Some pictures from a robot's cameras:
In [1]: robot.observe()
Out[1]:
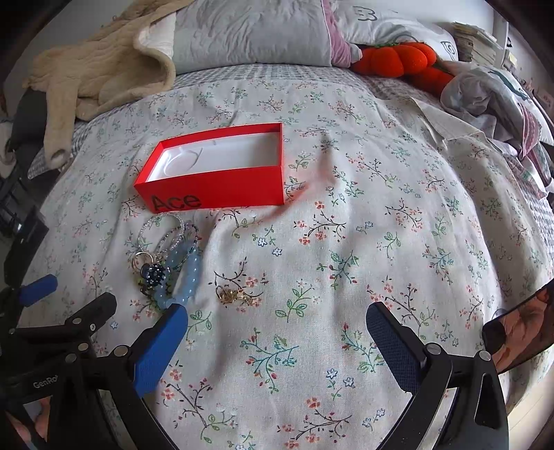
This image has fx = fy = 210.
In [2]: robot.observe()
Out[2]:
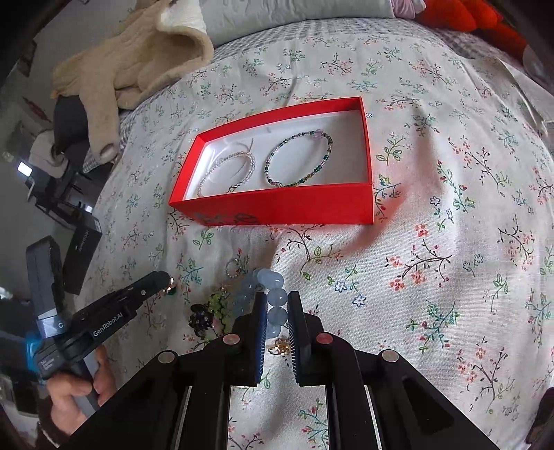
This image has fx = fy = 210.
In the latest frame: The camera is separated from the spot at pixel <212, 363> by 6.2 cm.
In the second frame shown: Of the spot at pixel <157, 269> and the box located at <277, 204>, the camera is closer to the box located at <277, 204>.
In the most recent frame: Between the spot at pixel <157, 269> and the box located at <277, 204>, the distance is 18.5 cm.
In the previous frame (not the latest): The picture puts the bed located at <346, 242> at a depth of 22.0 cm.
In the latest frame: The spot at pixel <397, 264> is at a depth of 13.9 cm.
